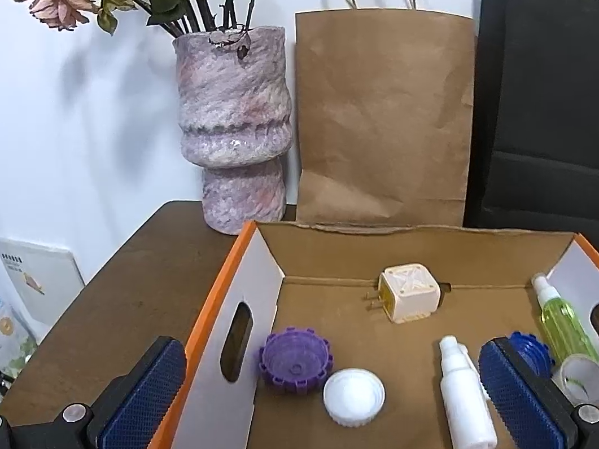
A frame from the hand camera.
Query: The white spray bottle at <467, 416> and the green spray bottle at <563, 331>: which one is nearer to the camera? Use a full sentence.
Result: Between the white spray bottle at <467, 416> and the green spray bottle at <563, 331>, the one that comes first in depth is the white spray bottle.
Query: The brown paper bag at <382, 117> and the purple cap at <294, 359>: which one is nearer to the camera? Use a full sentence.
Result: Between the brown paper bag at <382, 117> and the purple cap at <294, 359>, the one that comes first in depth is the purple cap.
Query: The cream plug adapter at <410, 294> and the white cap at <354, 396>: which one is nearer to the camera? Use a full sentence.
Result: Between the cream plug adapter at <410, 294> and the white cap at <354, 396>, the one that comes first in depth is the white cap.
